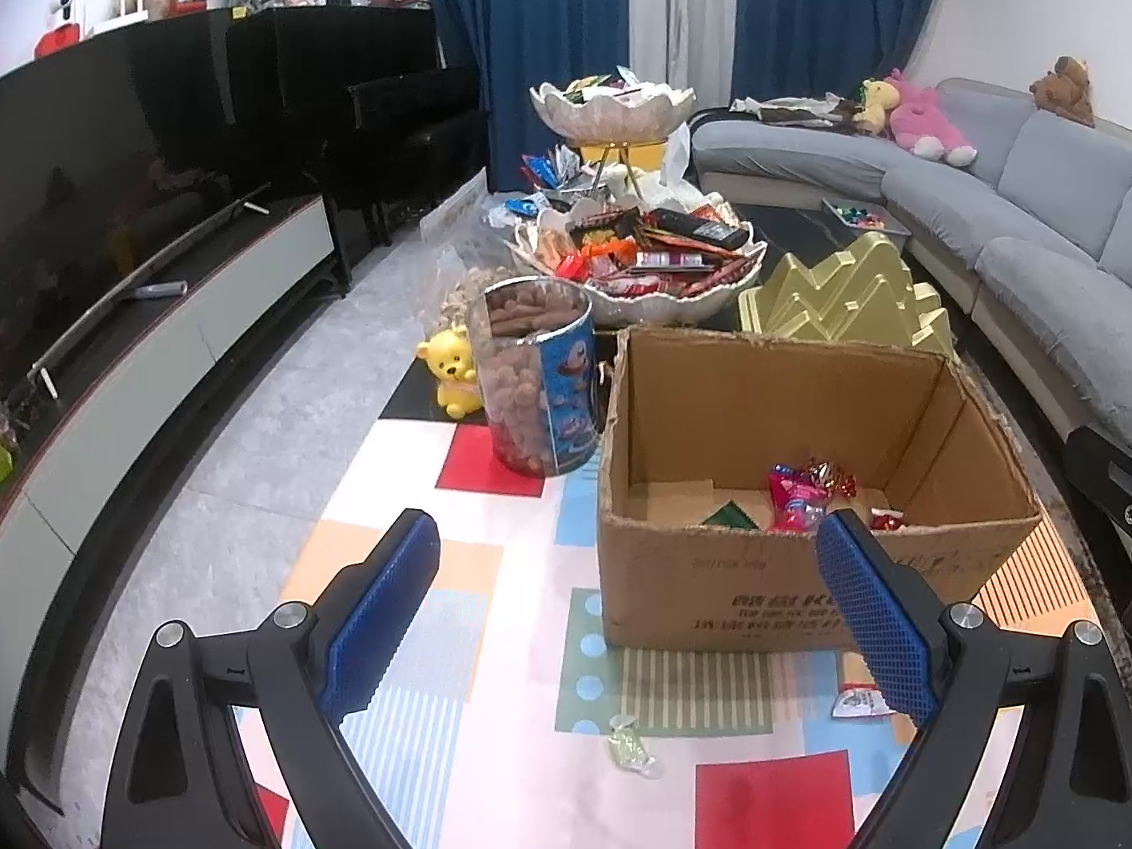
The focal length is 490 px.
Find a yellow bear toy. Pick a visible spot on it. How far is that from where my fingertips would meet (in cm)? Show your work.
Where the fingertips would meet: at (627, 505), depth: about 13.1 cm
Yellow bear toy: at (448, 355), depth: about 43.4 cm
Ahead = object depth - fingertip depth = 43.4 - 13.1 = 30.3 cm
Right of the fingertips: about -16.6 cm
Down from the fingertips: about -5.5 cm
Straight-line distance = sqrt(ahead^2 + right^2 + down^2) = sqrt(30.3^2 + (-16.6)^2 + (-5.5)^2) = 35.0 cm
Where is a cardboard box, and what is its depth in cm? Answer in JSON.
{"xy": [706, 408], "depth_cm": 33.8}
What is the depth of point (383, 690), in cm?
24.8
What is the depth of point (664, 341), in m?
0.309
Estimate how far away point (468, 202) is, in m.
0.536
